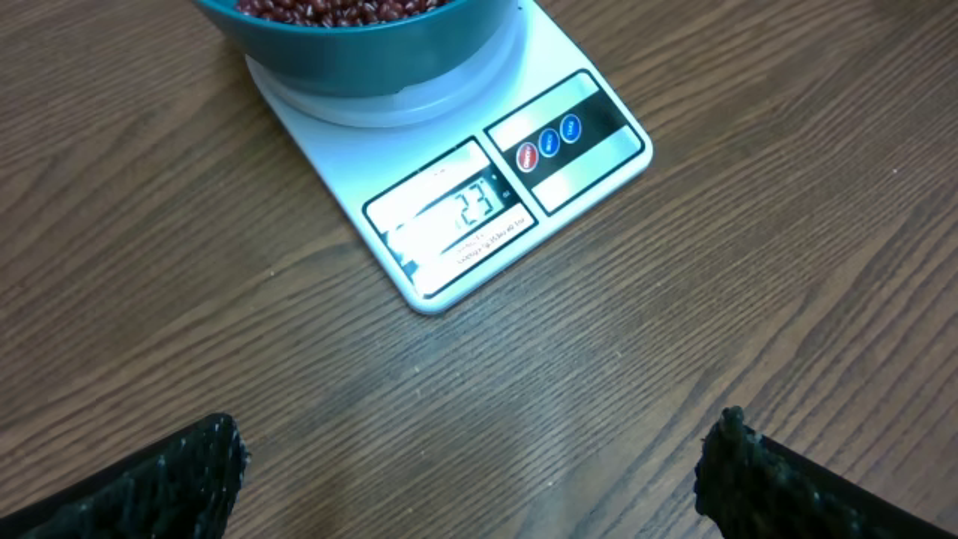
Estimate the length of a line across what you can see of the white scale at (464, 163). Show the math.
True span ≈ 15.2 cm
Edges: (333, 195), (564, 32)
Span in the image = √((564 - 333)² + (195 - 32)²) = 283 px
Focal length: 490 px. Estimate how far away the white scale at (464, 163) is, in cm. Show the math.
Depth = focal length · true span / span in the image = 490 · 15.2 / 283 = 26.3 cm
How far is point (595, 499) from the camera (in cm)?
22.0
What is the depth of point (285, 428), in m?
0.223
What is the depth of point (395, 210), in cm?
23.5
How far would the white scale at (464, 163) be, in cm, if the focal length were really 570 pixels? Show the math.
Depth = focal length · true span / span in the image = 570 · 15.2 / 283 = 30.6 cm
